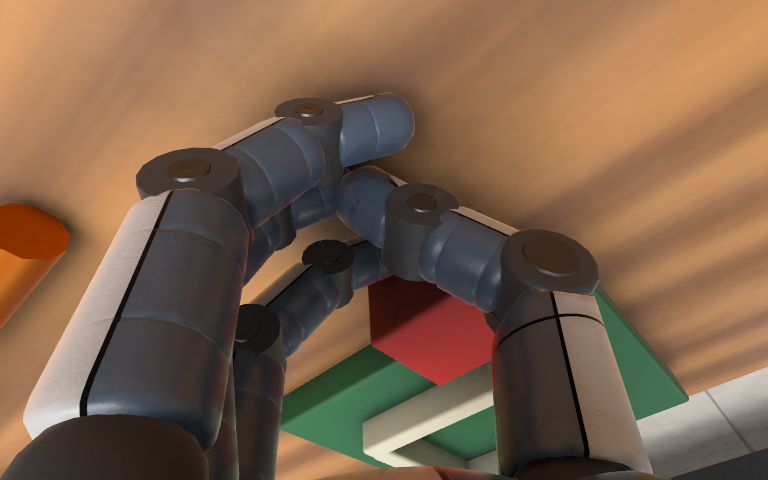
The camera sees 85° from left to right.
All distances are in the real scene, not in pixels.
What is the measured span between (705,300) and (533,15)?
0.527ft

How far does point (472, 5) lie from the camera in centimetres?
10.7

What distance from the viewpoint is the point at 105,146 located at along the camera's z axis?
125mm

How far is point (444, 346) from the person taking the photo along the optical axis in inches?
5.39

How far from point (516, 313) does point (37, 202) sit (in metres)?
0.151

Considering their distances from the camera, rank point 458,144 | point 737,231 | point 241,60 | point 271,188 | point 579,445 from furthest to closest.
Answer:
point 737,231 > point 458,144 > point 241,60 > point 271,188 > point 579,445

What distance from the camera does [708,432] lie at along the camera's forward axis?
2342 mm

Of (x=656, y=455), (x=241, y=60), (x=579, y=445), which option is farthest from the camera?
(x=656, y=455)

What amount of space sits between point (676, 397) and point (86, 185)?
273 mm

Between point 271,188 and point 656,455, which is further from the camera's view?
point 656,455

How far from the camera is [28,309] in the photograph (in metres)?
0.167

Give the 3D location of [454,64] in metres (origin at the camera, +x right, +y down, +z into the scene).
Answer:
(0.019, -0.049, 0.116)

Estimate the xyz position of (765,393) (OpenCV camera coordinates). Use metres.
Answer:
(1.893, 0.762, 2.083)

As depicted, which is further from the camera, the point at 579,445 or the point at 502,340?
the point at 502,340

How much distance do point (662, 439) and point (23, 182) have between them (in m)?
3.019

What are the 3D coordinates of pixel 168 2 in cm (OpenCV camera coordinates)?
(-5.2, -5.8, 10.2)

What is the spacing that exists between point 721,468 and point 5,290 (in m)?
2.806

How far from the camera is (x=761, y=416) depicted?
225.2 cm

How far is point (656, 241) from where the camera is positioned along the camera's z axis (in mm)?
165

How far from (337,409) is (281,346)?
105 millimetres

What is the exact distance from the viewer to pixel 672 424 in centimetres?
224.5

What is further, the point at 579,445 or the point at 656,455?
the point at 656,455

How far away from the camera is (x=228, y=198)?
73 millimetres
